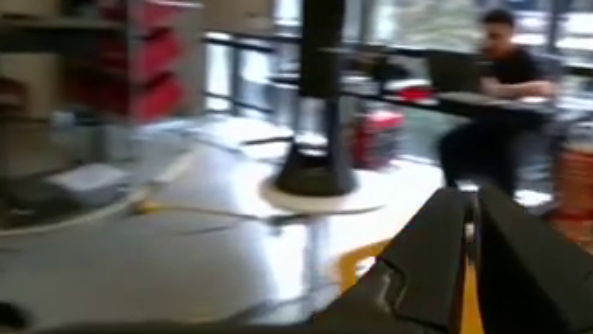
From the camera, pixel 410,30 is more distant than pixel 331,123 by 276cm.
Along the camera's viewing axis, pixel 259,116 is 506cm out.
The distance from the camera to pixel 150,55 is 457cm.
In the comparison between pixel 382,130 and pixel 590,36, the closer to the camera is pixel 590,36.
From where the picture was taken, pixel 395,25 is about 443cm away.
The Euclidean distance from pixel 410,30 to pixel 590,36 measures 139cm.
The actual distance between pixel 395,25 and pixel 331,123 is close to 311cm.
